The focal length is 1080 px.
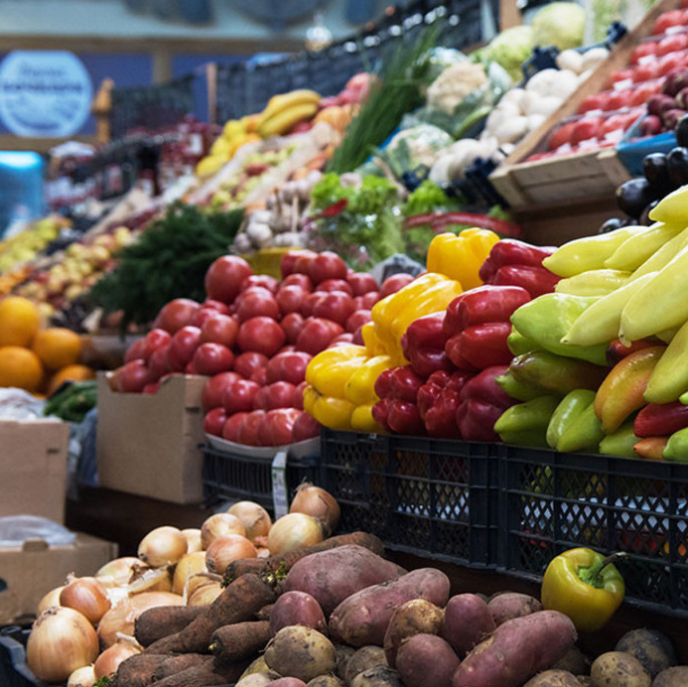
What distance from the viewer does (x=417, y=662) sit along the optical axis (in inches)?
60.7

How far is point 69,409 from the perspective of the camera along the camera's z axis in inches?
176

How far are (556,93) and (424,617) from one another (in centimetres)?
340

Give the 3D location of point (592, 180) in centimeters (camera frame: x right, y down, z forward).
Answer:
(83, -55, 360)

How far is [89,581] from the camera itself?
2.45 metres

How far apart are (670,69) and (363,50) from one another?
352 cm

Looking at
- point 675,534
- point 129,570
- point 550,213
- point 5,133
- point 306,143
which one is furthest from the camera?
point 5,133

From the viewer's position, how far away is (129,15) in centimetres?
1318

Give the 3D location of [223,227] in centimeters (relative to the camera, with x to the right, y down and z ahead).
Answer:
(-54, -52, 487)

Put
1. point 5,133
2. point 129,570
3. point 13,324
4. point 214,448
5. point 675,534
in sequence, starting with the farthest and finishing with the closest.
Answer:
point 5,133 > point 13,324 > point 214,448 > point 129,570 > point 675,534

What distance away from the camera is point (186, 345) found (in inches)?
139

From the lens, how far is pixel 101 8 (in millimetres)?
13218

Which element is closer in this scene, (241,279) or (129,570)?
(129,570)

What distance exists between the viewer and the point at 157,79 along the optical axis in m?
13.2

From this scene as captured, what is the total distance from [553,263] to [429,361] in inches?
13.3

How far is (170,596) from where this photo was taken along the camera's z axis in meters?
2.40

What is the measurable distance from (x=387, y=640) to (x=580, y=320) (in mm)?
580

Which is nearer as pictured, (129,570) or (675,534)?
(675,534)

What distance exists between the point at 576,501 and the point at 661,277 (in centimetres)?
40

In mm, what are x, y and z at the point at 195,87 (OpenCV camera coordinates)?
(-1500, -2575, 10918)

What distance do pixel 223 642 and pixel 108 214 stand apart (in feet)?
23.7

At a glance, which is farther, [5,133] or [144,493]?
[5,133]

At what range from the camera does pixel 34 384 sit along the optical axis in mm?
5270
